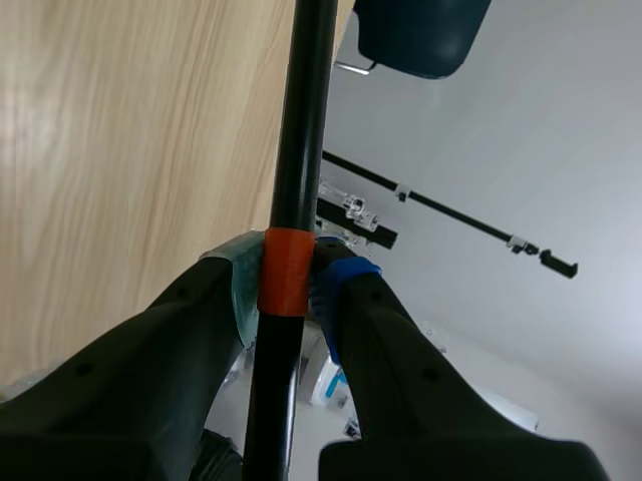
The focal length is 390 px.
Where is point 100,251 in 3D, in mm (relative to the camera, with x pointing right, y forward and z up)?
(-149, 256, -8)

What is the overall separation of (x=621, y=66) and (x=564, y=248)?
71.4 cm

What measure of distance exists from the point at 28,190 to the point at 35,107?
42 mm

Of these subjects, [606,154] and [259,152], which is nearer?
[259,152]

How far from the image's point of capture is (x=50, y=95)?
0.602 feet

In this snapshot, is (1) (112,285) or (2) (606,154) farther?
(2) (606,154)

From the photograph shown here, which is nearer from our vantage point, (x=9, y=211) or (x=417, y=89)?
(x=9, y=211)

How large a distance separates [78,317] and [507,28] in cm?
122.2

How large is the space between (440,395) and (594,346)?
7.246ft

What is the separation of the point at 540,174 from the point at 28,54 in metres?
1.450

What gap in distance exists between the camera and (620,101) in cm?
105.5

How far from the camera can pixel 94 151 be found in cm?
21.9

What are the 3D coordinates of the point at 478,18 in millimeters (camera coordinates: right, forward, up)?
(301, 769, 437)

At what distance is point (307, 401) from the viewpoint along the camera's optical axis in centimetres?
206.4

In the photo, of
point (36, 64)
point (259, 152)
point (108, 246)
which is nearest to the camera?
point (36, 64)

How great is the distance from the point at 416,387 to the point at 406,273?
217.9 centimetres

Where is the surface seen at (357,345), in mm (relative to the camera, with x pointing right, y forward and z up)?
(7, 85, -23)

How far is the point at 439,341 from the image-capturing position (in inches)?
93.94

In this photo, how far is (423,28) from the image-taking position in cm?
76.1

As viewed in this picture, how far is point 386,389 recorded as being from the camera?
67mm

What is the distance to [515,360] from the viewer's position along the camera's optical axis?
7.408 feet

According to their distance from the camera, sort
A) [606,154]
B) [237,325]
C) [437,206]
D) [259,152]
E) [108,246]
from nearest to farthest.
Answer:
[237,325]
[108,246]
[259,152]
[437,206]
[606,154]

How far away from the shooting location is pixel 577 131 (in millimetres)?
1168
